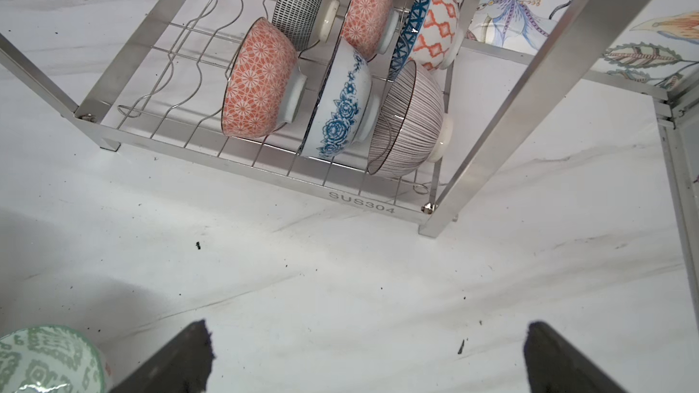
Suppose a robot must pull the green geometric bowl located at (x=11, y=386), not push it, so it ends up further off-centre in the image. Which side of the green geometric bowl located at (x=11, y=386) should the gripper hold, left or right?
1: right
2: left
2: left
Before grasping, the arm should get the green geometric bowl located at (x=11, y=386) into the image centre. Should the camera yaw left or right?
1: right
2: left
2: left
